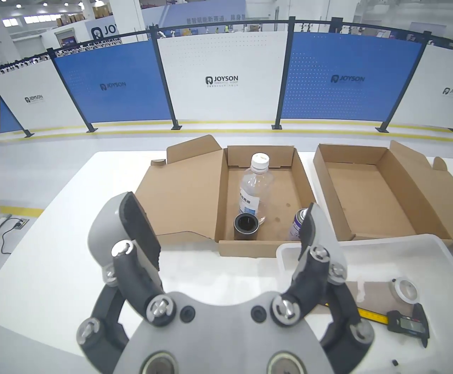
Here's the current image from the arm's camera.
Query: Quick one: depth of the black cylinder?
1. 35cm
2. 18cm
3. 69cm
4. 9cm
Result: 1.
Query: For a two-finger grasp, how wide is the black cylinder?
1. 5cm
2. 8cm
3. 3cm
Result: 1.
